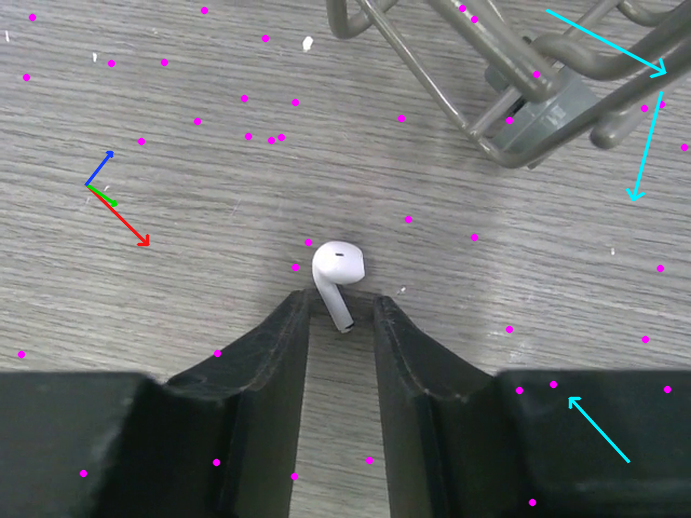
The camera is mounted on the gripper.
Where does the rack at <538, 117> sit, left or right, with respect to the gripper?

To grasp the rack at <538, 117>, the jaws have to slide right.

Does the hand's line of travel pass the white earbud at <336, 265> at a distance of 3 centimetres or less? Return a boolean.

True

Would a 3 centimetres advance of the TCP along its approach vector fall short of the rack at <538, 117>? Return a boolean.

False

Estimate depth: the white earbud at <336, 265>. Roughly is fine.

The white earbud at <336, 265> lies at roughly 14 centimetres from the camera.

